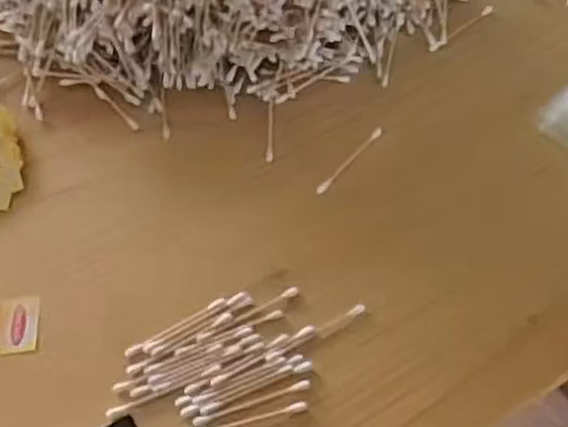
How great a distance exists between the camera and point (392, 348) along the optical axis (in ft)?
1.574

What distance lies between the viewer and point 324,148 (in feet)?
1.873

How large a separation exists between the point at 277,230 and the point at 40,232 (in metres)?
0.168

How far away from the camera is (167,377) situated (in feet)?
1.570

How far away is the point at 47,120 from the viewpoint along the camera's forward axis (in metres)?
0.603

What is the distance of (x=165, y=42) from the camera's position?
1.958ft

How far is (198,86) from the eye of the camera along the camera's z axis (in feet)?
1.968

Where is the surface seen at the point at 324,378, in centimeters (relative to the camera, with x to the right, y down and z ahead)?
(2.5, 10.2, 47.3)

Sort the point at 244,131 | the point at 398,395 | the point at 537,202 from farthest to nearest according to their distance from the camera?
the point at 244,131, the point at 537,202, the point at 398,395

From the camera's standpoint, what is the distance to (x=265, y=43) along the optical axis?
59.5 centimetres

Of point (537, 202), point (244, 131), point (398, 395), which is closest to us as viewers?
point (398, 395)

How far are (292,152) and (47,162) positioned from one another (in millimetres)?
183

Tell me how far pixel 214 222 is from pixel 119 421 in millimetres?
151

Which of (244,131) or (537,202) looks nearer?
(537,202)

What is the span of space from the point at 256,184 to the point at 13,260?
0.177 m

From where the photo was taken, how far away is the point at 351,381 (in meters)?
0.470

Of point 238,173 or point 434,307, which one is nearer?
point 434,307

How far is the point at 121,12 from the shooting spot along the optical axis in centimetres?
59.8

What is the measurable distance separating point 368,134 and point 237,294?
162 millimetres

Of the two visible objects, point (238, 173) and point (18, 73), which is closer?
point (238, 173)

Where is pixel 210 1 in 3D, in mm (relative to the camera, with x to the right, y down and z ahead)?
(-55, -158, 581)

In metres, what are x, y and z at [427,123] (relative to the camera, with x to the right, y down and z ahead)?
(0.108, -0.067, 0.574)

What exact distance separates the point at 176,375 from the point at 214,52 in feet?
0.811
